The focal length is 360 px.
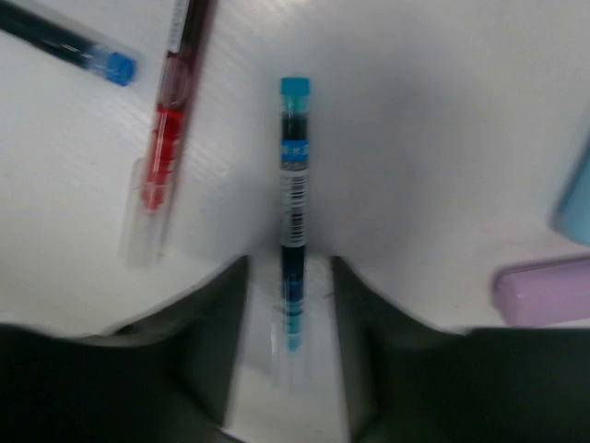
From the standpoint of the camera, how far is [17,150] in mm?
131

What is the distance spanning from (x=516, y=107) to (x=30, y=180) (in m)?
0.18

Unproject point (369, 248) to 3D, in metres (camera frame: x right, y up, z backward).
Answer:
(0.026, -0.012, -0.145)

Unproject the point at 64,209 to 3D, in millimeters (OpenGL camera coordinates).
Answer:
(-94, 3, -141)

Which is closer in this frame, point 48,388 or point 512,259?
point 48,388

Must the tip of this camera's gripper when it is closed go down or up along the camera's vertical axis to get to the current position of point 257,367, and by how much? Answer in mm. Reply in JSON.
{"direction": "down", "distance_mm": 53}

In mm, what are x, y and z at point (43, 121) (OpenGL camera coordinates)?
(-91, 34, -126)

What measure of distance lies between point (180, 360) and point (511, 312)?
12.9 centimetres

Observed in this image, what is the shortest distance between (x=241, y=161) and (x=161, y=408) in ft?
0.29

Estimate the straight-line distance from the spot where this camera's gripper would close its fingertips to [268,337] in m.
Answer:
0.04

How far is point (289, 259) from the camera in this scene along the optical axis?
14.1 centimetres

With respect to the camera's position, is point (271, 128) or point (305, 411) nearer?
point (271, 128)

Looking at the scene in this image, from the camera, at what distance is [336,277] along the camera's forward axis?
0.12 metres

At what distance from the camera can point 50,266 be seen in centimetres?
15.2

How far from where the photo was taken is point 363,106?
121 millimetres

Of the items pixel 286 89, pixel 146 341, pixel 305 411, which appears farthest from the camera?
pixel 305 411

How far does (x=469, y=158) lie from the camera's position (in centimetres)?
12.8

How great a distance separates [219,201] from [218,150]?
2.0 centimetres

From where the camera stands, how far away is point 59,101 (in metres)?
0.12

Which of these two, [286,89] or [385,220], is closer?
[286,89]

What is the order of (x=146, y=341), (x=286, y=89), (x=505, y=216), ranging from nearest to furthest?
1. (x=146, y=341)
2. (x=286, y=89)
3. (x=505, y=216)

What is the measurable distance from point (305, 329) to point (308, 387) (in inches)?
1.49

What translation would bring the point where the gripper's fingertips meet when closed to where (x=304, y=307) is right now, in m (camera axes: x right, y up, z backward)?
(0.006, -0.020, -0.009)

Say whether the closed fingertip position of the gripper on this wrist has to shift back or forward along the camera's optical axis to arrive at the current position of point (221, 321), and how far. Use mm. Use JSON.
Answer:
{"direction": "back", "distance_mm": 54}

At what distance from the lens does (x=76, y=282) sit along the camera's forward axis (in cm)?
15.6

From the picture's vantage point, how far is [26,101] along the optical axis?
0.12m

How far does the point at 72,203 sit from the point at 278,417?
0.473ft
